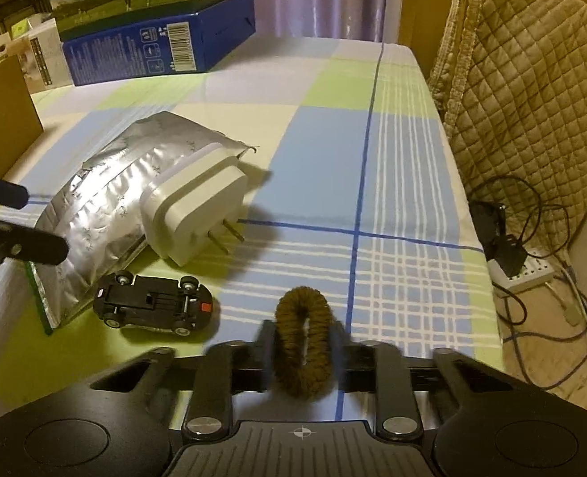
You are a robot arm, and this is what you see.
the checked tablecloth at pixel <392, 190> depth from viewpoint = 243 millimetres
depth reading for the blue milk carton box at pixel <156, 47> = 391 millimetres
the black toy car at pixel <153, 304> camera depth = 164 millimetres
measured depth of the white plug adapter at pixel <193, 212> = 166 millimetres
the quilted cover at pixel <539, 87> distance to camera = 406 millimetres
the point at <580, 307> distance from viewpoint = 473 millimetres
